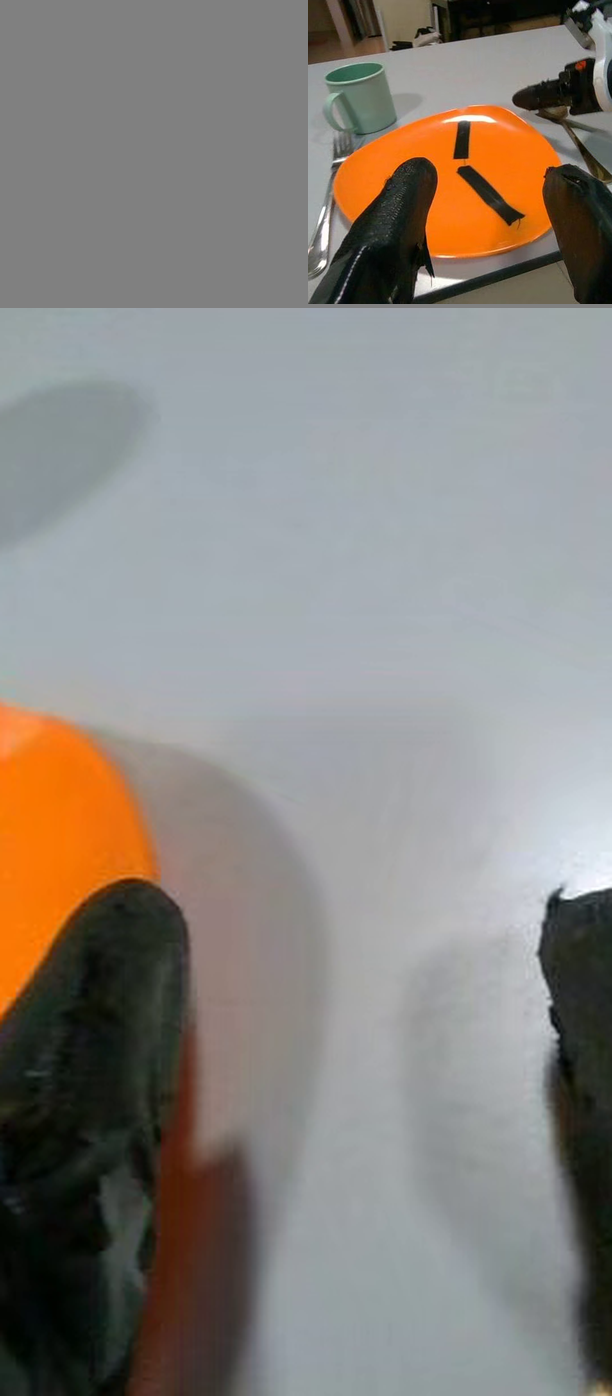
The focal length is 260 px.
how far away is the fork @ x=324, y=215 from the camera in this shot
Report lengths in cm. Round it. Format: JSON -> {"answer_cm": 25}
How far is the fork @ x=324, y=215 to pixel x=454, y=178 in cm? Round it. Format: JSON -> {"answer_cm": 13}
When you look at this picture and think about how far things are from the camera, which would you say is nearer, pixel x=321, y=193 or pixel x=573, y=193? Format: JSON -> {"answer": "pixel x=573, y=193"}
